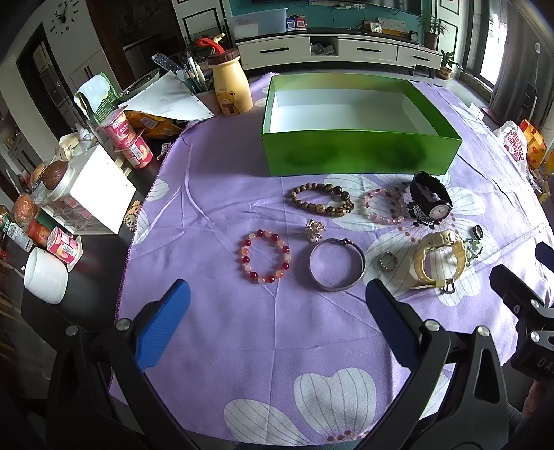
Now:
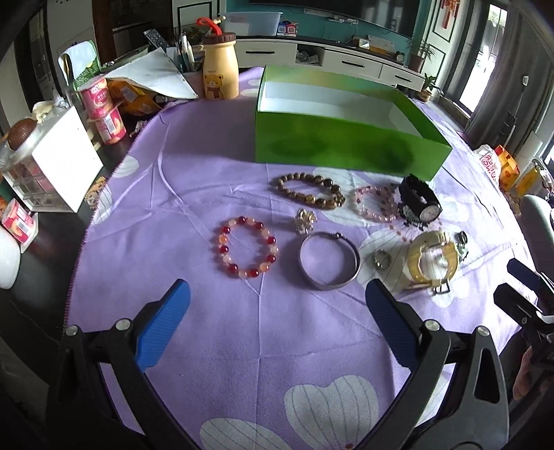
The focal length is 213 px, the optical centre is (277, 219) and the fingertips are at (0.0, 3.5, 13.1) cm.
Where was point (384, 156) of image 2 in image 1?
[395, 155]
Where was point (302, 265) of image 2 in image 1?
[311, 271]
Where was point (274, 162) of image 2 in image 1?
[288, 174]
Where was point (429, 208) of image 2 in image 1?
[438, 207]
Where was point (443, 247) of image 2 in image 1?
[451, 246]
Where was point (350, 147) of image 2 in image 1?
[360, 151]
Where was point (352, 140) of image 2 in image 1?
[362, 144]
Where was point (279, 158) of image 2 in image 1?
[293, 169]
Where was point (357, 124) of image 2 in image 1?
[363, 131]
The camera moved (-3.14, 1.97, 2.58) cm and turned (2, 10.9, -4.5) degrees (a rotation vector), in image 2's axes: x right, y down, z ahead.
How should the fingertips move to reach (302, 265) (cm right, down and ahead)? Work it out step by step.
Same point in image 1: (311, 271)
Lens distortion: small
Corrected for the turn = (311, 271) rotated by (-2, -10.9, 4.5) degrees = (266, 279)
Shift in x = 266 - 302 = -36 px
Pixels from centre = 266 - 277 = -11 px
Depth = (focal length · move right - pixels from centre · move ahead) / shift = (213 · (-3.14) - (-11) · 2.58) / (-36) = (-668.82 - (-28.38)) / (-36) = -640.44 / (-36) = 17.8 cm
Right of the camera = (x - centre x) · depth / focal length = (302 - 277) · 17.8 / 213 = 2.1 cm
Down from the camera = (y - centre y) · depth / focal length = (265 - 219) · 17.8 / 213 = 3.8 cm
Offset = (right, down, depth) - fingertips = (2.1, 3.8, 17.8) - (0.0, 3.5, 13.1) = (2.1, 0.3, 4.7) cm
Is that point where the fingertips would close? no
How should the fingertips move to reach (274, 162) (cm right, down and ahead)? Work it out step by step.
Same point in image 1: (288, 174)
Lens distortion: small
Corrected for the turn = (288, 174) rotated by (-2, -10.9, 4.5) degrees = (251, 181)
Shift in x = 251 - 274 = -23 px
Pixels from centre = 251 - 277 = -26 px
Depth = (focal length · move right - pixels from centre · move ahead) / shift = (213 · (-3.14) - (-26) · 2.58) / (-23) = (-668.82 - (-67.08)) / (-23) = -601.74 / (-23) = 26.2 cm
Right of the camera ≈ -0.4 cm
Down from the camera ≈ -7.2 cm
Offset = (right, down, depth) - fingertips = (-0.4, -7.2, 26.2) - (0.0, 3.5, 13.1) = (-0.4, -10.7, 13.1) cm
Is that point where the fingertips would close? no
